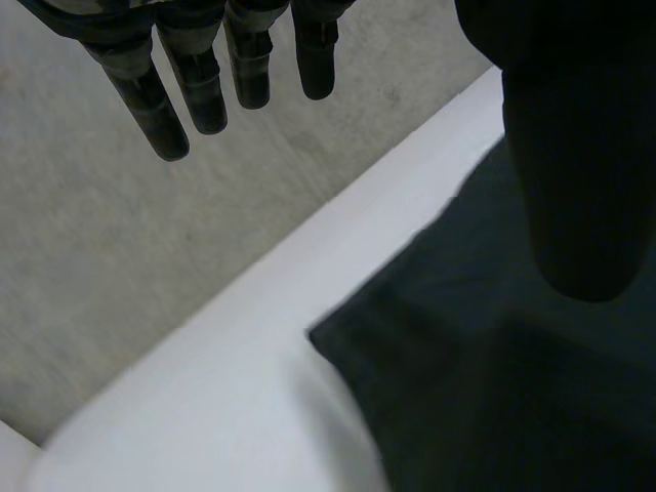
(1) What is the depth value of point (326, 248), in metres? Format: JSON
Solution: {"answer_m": 0.539}
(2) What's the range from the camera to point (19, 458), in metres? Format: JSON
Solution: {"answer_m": 0.538}
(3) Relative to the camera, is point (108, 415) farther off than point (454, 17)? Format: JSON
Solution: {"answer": false}
